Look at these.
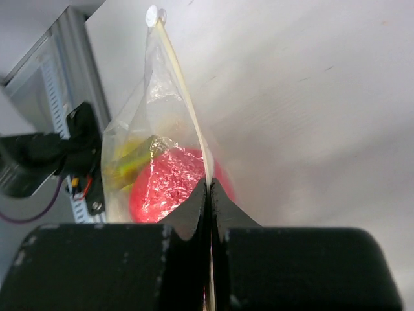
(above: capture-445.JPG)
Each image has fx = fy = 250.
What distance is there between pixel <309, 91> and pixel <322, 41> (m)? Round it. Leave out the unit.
0.05

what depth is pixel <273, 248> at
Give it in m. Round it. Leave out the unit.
0.04

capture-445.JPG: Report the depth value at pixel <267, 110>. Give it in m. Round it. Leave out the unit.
0.30

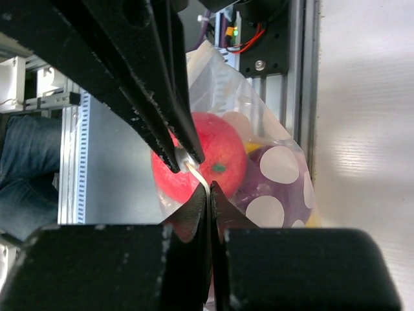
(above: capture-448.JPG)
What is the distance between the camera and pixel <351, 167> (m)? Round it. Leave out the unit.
0.30

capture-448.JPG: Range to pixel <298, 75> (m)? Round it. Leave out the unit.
0.33

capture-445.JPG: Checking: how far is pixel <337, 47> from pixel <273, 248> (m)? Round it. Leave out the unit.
0.29

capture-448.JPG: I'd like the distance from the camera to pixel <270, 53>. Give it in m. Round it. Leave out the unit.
0.34

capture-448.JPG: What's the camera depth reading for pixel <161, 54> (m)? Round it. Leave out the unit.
0.11

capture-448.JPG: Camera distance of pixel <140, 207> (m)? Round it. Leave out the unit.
0.50

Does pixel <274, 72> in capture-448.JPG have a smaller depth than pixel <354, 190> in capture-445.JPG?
No

